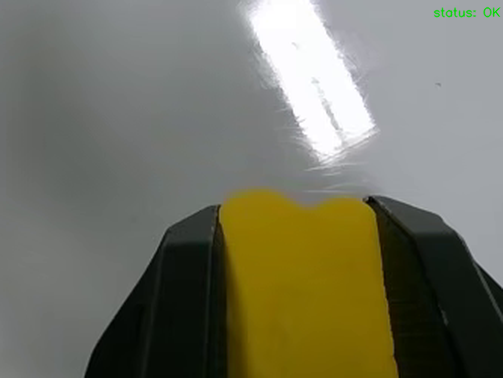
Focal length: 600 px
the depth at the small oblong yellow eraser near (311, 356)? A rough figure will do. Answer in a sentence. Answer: The scene depth at the small oblong yellow eraser near (311, 356) is 83mm.
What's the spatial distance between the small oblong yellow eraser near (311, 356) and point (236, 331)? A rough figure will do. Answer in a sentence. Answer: Taking depth into account, the small oblong yellow eraser near (311, 356) and point (236, 331) are 11mm apart.
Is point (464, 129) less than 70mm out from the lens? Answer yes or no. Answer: no
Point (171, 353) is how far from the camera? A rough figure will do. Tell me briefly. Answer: Looking through the camera, point (171, 353) is about 65mm away.
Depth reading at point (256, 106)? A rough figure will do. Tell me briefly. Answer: The distance between the lens and point (256, 106) is 121mm.
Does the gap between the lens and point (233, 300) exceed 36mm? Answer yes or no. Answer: yes
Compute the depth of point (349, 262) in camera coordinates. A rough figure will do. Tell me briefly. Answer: Along the camera's viewing axis, point (349, 262) is 90mm out.
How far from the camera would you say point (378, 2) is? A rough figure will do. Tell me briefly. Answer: The z-distance from the camera to point (378, 2) is 123mm.
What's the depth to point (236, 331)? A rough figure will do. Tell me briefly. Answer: In camera coordinates, point (236, 331) has a depth of 84mm.
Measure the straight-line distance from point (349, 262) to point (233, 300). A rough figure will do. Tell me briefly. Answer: The real-world distance between point (349, 262) and point (233, 300) is approximately 18mm.
